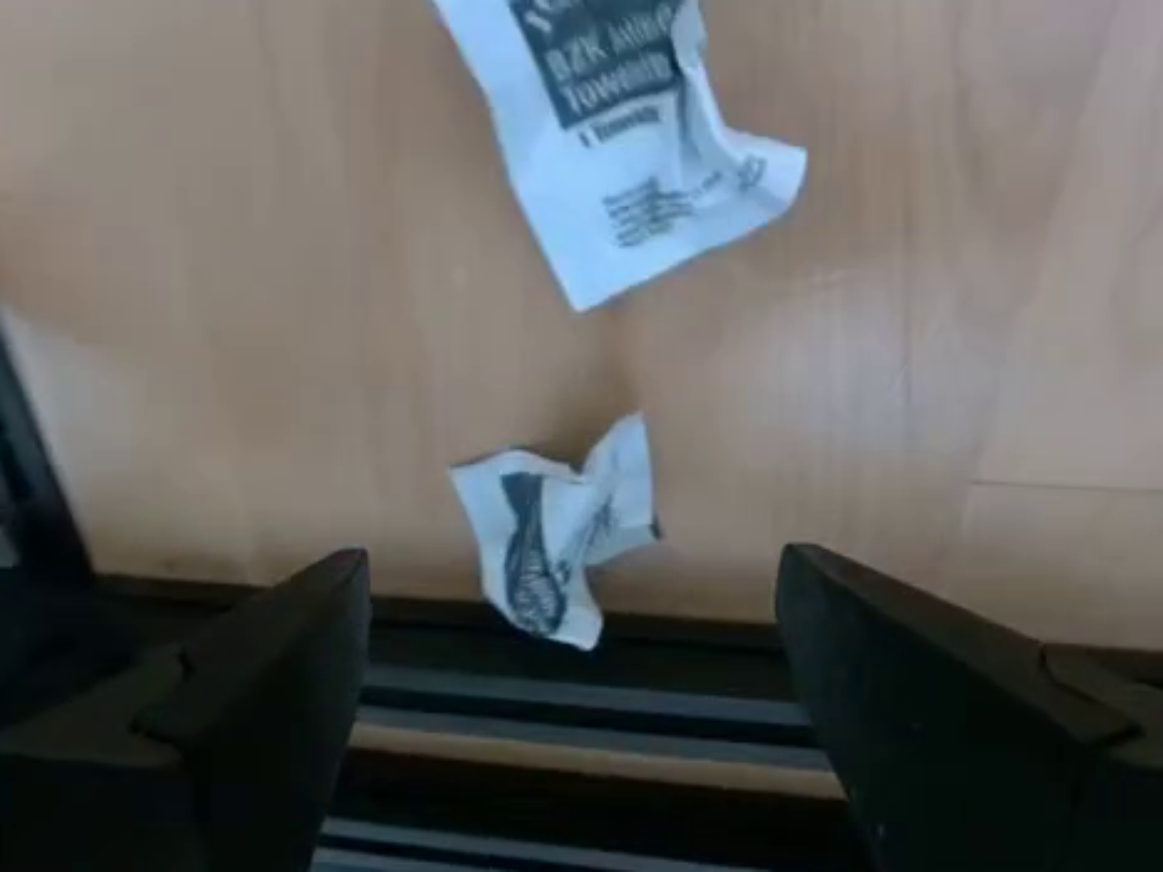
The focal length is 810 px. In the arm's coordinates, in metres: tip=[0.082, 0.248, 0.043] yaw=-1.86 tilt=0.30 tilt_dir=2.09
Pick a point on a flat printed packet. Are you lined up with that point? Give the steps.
Flat printed packet: pixel (620, 137)
Spot straight below the gripper: (605, 411)
Offset right in the picture ≈ -0.001 m
Offset up in the picture ≈ 0.048 m
Picture right, in the arm's axes = (cos(yaw), sin(yaw)) = (cos(-1.86), sin(-1.86)) = (-0.285, -0.958)
Picture up, in the arm's axes = (-sin(yaw), cos(yaw)) = (0.958, -0.285)
Move = offset right × picture right + offset up × picture up = -0.001 × (-0.285, -0.958) + 0.048 × (0.958, -0.285) = (0.046, -0.013) m
New position = tip + move = (0.082, 0.248) + (0.046, -0.013) = (0.128, 0.235) m
Distance to move = √(0.046² + (-0.013)²) = 0.048 m
Lined up (within 0.02 m)? 0.048 ≥ 0.02, so no
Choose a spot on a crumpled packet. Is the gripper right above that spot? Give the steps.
Crumpled packet: pixel (555, 540)
Spot straight below the gripper: (605, 411)
Offset right in the picture ≈ -0.007 m
Offset up in the picture ≈ -0.027 m
Picture right, in the arm's axes = (cos(yaw), sin(yaw)) = (cos(-1.86), sin(-1.86)) = (-0.285, -0.958)
Picture up, in the arm's axes = (-sin(yaw), cos(yaw)) = (0.958, -0.285)
Move = offset right × picture right + offset up × picture up = -0.007 × (-0.285, -0.958) + (-0.027) × (0.958, -0.285) = (-0.024, 0.014) m
New position = tip + move = (0.082, 0.248) + (-0.024, 0.014) = (0.058, 0.262) m
Distance to move = √((-0.024)² + 0.014²) = 0.028 m
Lined up (within 0.02 m)? 0.028 ≥ 0.02, so no
